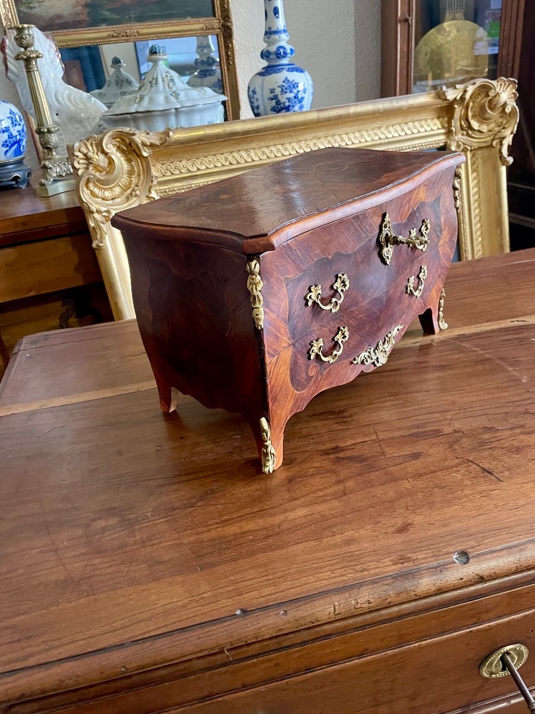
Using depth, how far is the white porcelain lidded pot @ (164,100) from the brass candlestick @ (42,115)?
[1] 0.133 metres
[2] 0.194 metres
2
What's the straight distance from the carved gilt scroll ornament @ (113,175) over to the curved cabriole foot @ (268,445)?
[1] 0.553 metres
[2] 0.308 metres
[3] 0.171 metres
1
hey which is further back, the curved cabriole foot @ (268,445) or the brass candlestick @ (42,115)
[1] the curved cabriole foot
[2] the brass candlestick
2
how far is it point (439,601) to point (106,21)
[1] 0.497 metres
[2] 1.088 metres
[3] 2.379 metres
2
